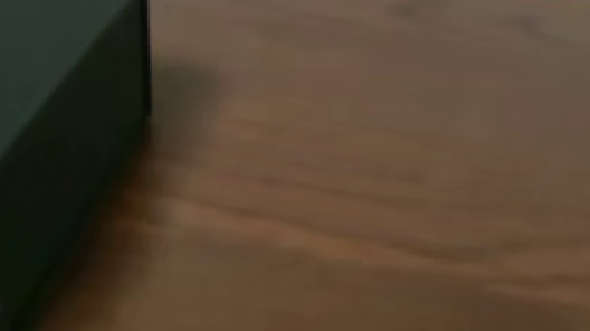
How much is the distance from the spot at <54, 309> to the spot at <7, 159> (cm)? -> About 7.8 centimeters.
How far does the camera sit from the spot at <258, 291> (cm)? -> About 32.3 centimeters.
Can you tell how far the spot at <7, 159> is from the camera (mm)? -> About 260 millimeters.
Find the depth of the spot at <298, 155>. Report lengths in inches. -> About 15.5 inches.
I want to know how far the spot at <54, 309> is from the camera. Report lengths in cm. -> About 31.0 centimeters.
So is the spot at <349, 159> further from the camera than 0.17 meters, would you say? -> Yes.
